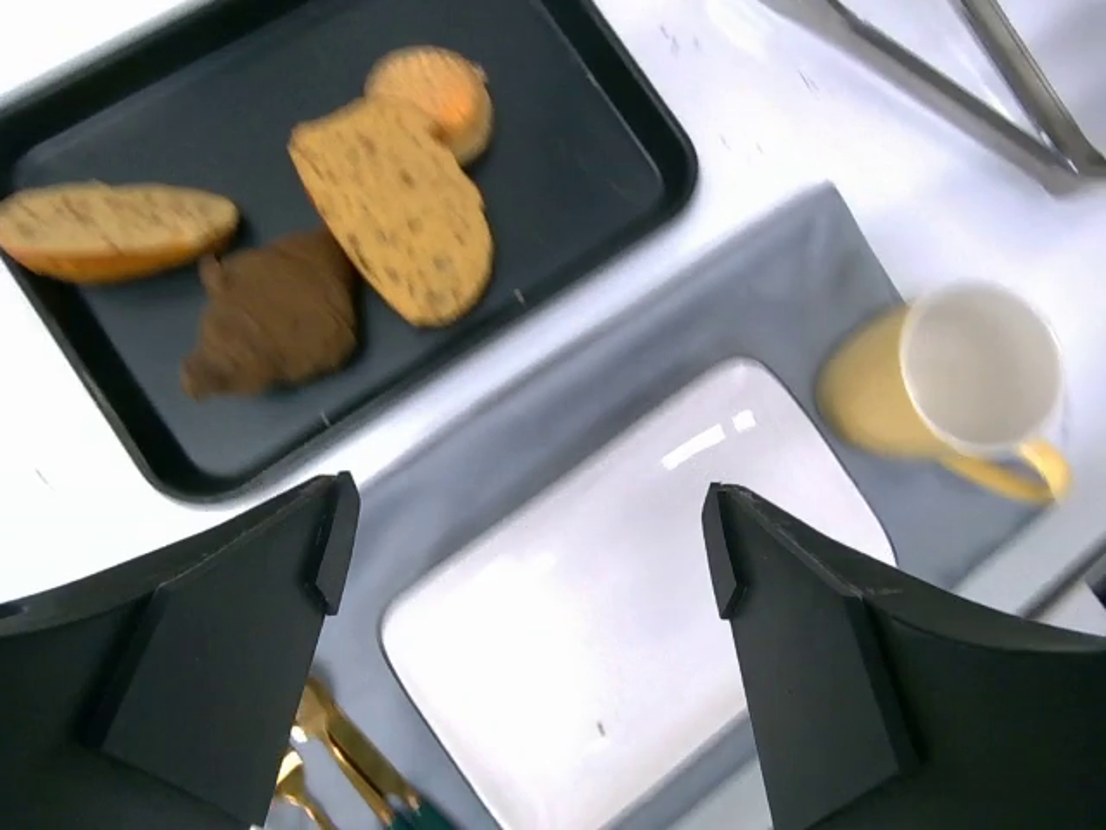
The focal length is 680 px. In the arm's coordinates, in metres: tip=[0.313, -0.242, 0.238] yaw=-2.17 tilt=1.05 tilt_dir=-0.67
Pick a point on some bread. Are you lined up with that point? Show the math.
Bread: pixel (90, 232)
Spot straight below the gripper: (491, 518)
Gap right in the image ≈ -0.201 m
Gap up in the image ≈ 0.135 m
Image right, in the arm's axes = (cos(yaw), sin(yaw)) = (cos(-2.17), sin(-2.17)) = (-0.564, -0.826)
Image up, in the arm's axes = (-sin(yaw), cos(yaw)) = (0.826, -0.564)
Move = gap right × image right + gap up × image up = -0.201 × (-0.564, -0.826) + 0.135 × (0.826, -0.564) = (0.225, 0.090) m
Target = tip + move = (0.313, -0.242) + (0.225, 0.090) = (0.538, -0.152) m
Length of the move = √(0.225² + 0.090²) = 0.242 m
Lined up (within 0.02 m)? 0.242 ≥ 0.02, so no
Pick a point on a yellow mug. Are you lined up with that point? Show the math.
Yellow mug: pixel (951, 379)
Spot straight below the gripper: (491, 518)
Gap right in the image ≈ 0.236 m
Gap up in the image ≈ 0.073 m
Image right, in the arm's axes = (cos(yaw), sin(yaw)) = (cos(-2.17), sin(-2.17)) = (-0.564, -0.826)
Image up, in the arm's axes = (-sin(yaw), cos(yaw)) = (0.826, -0.564)
Move = gap right × image right + gap up × image up = 0.236 × (-0.564, -0.826) + 0.073 × (0.826, -0.564) = (-0.073, -0.236) m
Target = tip + move = (0.313, -0.242) + (-0.073, -0.236) = (0.240, -0.478) m
Length of the move = √((-0.073)² + (-0.236)²) = 0.247 m
Lined up (within 0.02 m)? 0.247 ≥ 0.02, so no
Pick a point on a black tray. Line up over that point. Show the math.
Black tray: pixel (584, 168)
Spot straight below the gripper: (491, 518)
Gap right in the image ≈ 0.050 m
Gap up in the image ≈ 0.205 m
Image right, in the arm's axes = (cos(yaw), sin(yaw)) = (cos(-2.17), sin(-2.17)) = (-0.564, -0.826)
Image up, in the arm's axes = (-sin(yaw), cos(yaw)) = (0.826, -0.564)
Move = gap right × image right + gap up × image up = 0.050 × (-0.564, -0.826) + 0.205 × (0.826, -0.564) = (0.141, -0.157) m
Target = tip + move = (0.313, -0.242) + (0.141, -0.157) = (0.454, -0.399) m
Length of the move = √(0.141² + (-0.157)²) = 0.211 m
Lined up already (within 0.02 m)? 0.211 ≥ 0.02, so no
